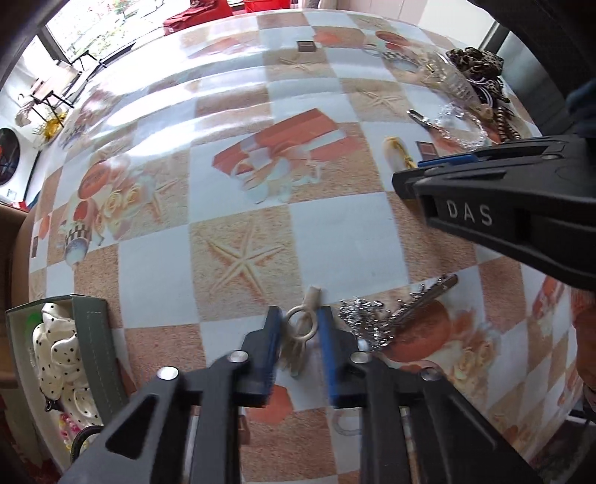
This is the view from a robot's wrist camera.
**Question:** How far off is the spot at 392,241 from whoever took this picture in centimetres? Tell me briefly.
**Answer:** Measured from the camera, the spot at 392,241 is 13.8 cm away.

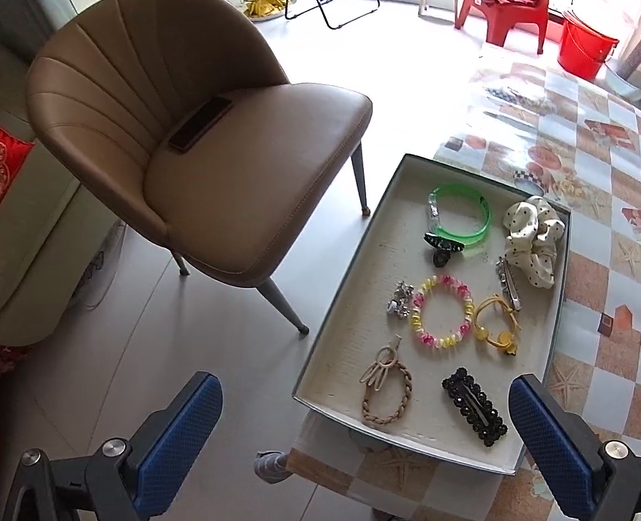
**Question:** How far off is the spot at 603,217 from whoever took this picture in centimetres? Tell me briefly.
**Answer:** Measured from the camera, the spot at 603,217 is 33.7 cm away.

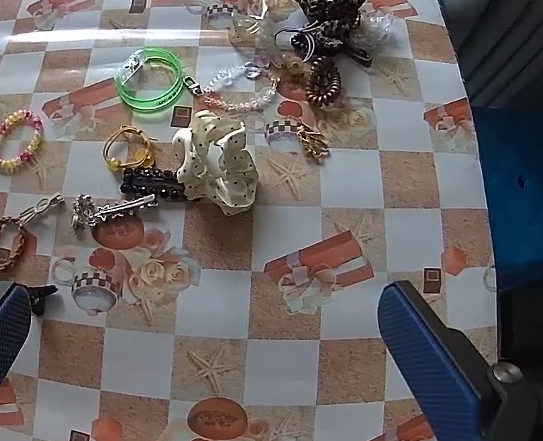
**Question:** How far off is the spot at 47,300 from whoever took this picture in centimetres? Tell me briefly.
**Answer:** Measured from the camera, the spot at 47,300 is 35.7 cm away.

